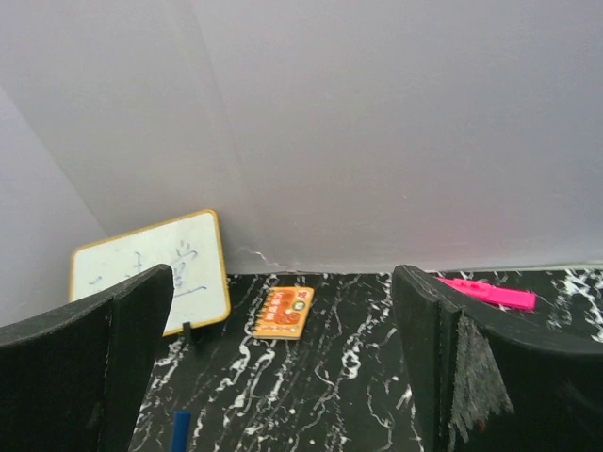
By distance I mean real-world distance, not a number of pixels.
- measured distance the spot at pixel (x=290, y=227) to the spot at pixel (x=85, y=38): 0.441m
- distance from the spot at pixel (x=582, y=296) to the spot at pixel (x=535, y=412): 0.531m
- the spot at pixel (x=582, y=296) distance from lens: 0.477m
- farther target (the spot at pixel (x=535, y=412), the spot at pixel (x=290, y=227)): the spot at pixel (x=290, y=227)
